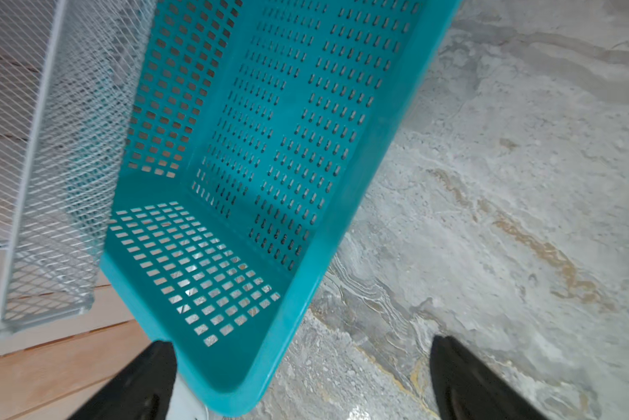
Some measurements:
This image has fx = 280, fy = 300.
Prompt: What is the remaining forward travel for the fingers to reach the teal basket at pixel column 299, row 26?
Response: ~25.0 centimeters

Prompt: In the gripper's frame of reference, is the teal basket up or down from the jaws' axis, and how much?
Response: 8.9 centimeters up

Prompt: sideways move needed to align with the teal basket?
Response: 0.6 centimeters left

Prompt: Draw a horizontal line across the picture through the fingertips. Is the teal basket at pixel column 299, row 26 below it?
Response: no

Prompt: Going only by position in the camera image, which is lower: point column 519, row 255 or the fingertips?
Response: the fingertips

